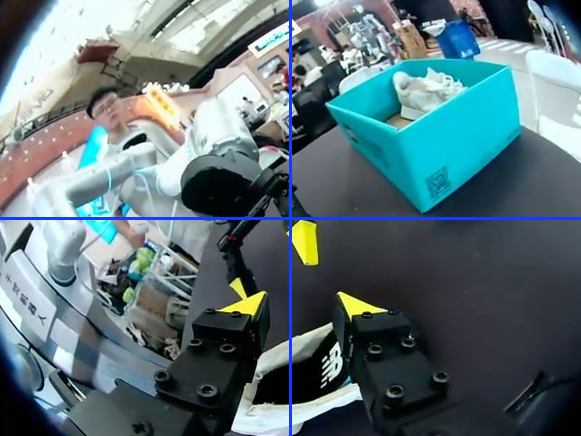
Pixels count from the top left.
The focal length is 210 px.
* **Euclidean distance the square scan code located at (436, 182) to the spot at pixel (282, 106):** 275 cm
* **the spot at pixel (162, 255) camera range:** 188 cm
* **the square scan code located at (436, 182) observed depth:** 23 cm
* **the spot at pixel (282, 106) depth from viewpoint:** 253 cm
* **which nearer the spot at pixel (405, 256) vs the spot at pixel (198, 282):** The spot at pixel (405, 256)
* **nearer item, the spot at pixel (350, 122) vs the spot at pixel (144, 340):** The spot at pixel (350, 122)
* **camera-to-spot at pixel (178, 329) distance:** 166 cm
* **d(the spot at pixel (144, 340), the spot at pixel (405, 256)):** 257 cm
